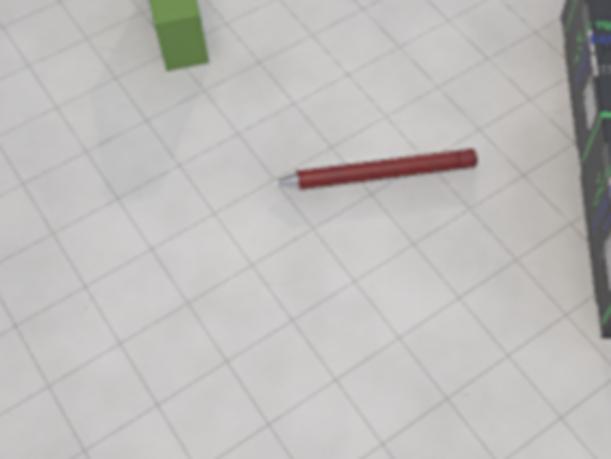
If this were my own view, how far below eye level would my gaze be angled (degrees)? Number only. 60
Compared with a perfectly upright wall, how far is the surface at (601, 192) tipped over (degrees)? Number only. 1
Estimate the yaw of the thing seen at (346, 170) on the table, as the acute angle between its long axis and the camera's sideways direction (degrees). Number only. 8
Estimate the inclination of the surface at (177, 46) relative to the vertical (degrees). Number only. 0
